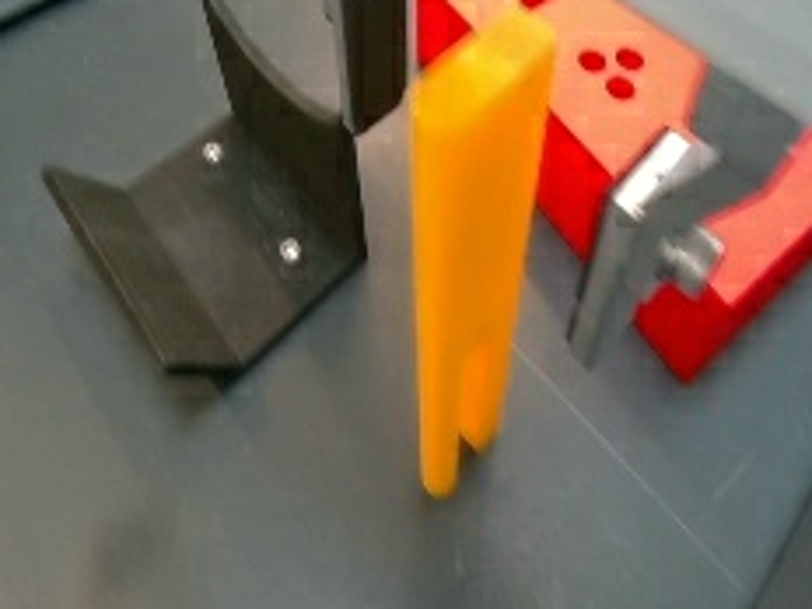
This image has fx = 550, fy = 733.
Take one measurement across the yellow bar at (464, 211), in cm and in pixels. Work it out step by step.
Physical size ≈ 14.6 cm
Edge pixels: (425, 486), (491, 29)
Apparent size = √((491 − 425)² + (486 − 29)²) = 462 px
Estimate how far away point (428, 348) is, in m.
0.166
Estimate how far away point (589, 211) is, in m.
0.271
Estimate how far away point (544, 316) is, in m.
0.276
